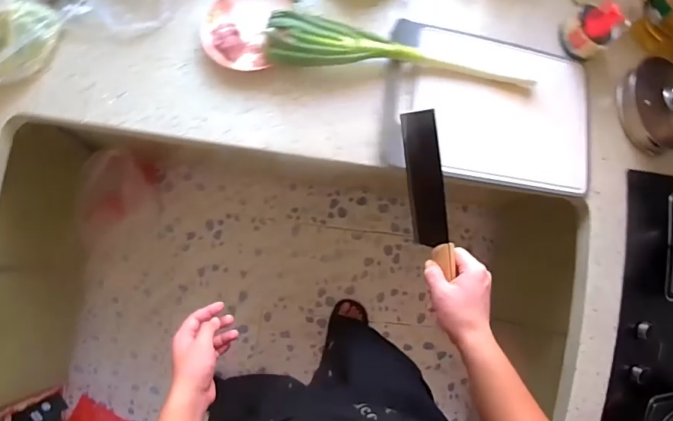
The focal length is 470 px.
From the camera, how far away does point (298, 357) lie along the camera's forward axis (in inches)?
58.64

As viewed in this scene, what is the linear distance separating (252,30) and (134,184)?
0.785m

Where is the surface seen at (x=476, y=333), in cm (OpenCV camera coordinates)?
(16.6, 15.0, 53.0)

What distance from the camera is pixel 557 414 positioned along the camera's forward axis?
0.808 meters

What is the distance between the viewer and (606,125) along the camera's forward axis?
33.96 inches

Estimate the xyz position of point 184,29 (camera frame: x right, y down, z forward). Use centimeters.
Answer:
(-29.2, -34.2, 81.6)

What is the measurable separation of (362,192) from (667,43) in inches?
42.05

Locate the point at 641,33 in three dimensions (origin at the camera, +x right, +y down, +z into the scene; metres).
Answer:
(0.823, -0.422, 0.981)

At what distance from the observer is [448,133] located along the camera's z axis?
0.826 m

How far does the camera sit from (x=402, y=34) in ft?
2.877

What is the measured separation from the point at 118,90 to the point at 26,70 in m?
0.216

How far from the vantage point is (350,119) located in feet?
2.654

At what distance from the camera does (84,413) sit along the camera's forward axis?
4.438 ft

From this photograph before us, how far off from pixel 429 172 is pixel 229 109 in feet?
1.345

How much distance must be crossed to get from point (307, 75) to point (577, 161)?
21.92 inches

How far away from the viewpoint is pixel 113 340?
147.4cm

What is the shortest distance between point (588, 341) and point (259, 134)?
749 mm

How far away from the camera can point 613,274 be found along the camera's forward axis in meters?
0.826
